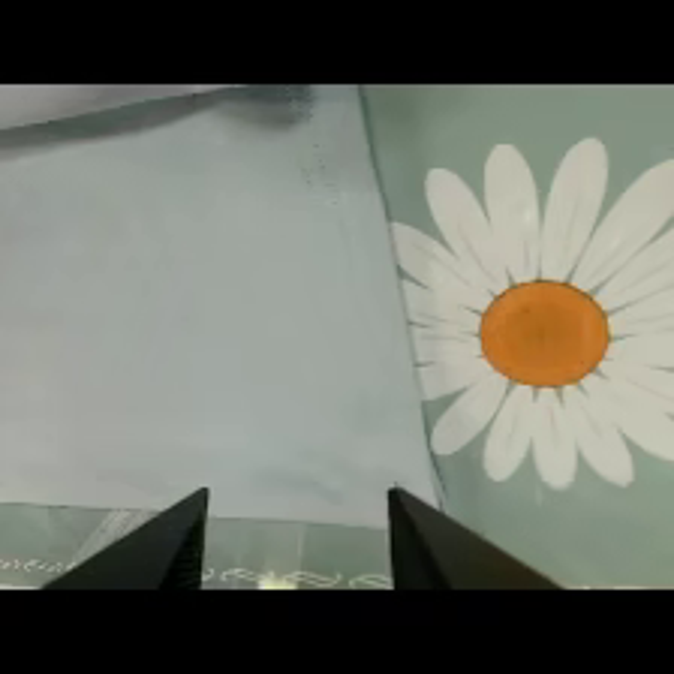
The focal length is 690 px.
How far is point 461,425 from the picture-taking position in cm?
24.8

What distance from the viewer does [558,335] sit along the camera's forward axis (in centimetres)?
21.5

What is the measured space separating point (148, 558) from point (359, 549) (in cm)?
17.7

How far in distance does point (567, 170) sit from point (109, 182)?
0.491 feet

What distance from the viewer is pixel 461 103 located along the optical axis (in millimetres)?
188

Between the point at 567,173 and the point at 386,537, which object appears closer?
the point at 567,173

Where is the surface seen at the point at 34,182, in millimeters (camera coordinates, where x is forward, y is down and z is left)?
(254, -71, 95)

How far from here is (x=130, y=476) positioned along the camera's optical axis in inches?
13.07

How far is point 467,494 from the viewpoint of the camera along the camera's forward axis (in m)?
0.265

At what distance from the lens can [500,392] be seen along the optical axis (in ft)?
0.768

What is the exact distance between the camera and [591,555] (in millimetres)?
260

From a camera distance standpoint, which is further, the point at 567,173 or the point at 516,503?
the point at 516,503

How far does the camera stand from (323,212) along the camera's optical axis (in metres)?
0.220

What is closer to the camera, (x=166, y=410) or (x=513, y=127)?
(x=513, y=127)

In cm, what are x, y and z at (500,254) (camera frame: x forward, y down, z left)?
(20.8, -3.6, -6.3)

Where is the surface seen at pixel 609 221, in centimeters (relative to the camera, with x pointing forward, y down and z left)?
(19.1, -4.3, -8.8)

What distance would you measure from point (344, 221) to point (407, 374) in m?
0.060

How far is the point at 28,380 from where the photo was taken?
1.043ft

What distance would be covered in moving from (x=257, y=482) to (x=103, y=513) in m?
0.101

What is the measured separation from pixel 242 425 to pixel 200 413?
0.019 m

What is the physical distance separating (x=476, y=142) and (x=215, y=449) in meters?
0.168
